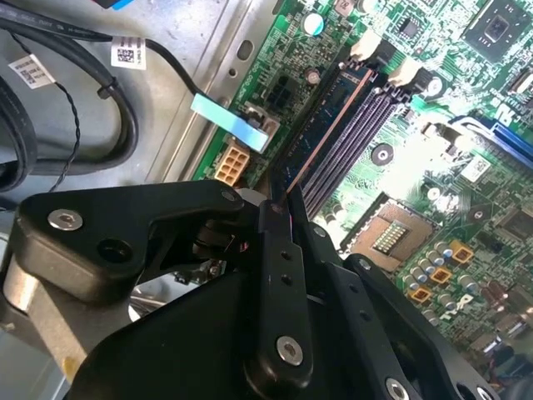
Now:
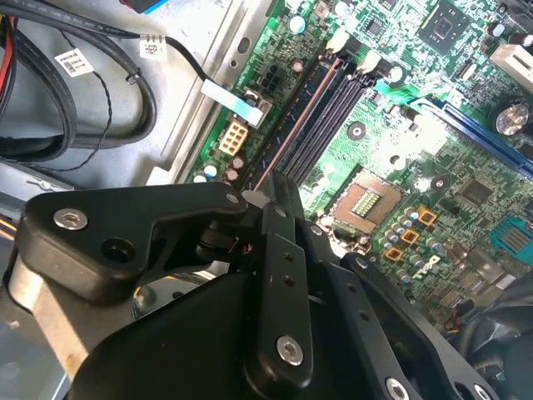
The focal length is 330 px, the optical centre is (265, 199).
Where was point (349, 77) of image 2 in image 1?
[377, 90]
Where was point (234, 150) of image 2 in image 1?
[233, 179]
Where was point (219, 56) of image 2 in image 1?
[214, 63]
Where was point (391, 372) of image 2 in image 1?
on the gripper
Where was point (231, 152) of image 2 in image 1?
[229, 181]
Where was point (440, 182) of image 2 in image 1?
[479, 213]
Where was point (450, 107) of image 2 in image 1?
[500, 127]
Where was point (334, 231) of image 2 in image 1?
hidden
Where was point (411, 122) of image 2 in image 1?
[449, 143]
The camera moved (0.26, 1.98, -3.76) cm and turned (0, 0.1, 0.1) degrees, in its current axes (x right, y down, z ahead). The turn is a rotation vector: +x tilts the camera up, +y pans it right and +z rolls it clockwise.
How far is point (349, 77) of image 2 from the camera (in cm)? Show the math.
In image 1: (377, 90)
Lens distortion: small
Without the rotation = (377, 90) rotated by (0, -0.1, -0.1) degrees = (376, 90)
Disparity in x = 376 − 349 = 27 px
Pixels from centre = 376 − 265 = 111 px
Depth = (focal length × move right − pixels from centre × move ahead) ÷ disparity = (330 × 0.26 − 111 × (-3.76)) ÷ 27 = (85.8 − (-417.36)) ÷ 27 = 503.16 ÷ 27 = 18.6 cm
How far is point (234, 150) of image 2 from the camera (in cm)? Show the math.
In image 1: (233, 179)
Lens distortion: small
Without the rotation = (233, 179) rotated by (0, -0.1, -0.1) degrees = (232, 179)
Disparity in y = 179 − 150 = 29 px
Pixels from centre = 179 − 199 = -20 px
Depth = (focal length × move down − pixels from centre × move ahead) ÷ disparity = (330 × 1.98 − (-20) × (-3.76)) ÷ 29 = (653.4 − 75.2) ÷ 29 = 578.2 ÷ 29 = 19.9 cm
